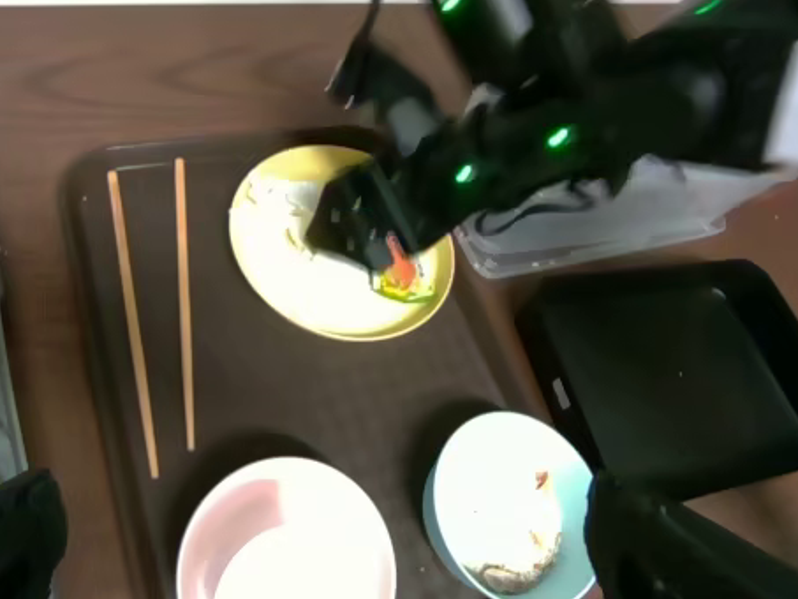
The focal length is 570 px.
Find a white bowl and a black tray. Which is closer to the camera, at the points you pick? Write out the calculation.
White bowl: pixel (288, 554), depth ≈ 34.4 cm
Black tray: pixel (358, 406), depth ≈ 41.1 cm
Depths: 34.4 < 41.1
Closer: white bowl
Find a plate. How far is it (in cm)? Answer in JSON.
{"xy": [314, 288], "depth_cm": 44.5}
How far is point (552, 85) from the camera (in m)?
0.267
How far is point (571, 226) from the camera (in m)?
0.529
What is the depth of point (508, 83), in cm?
28.2
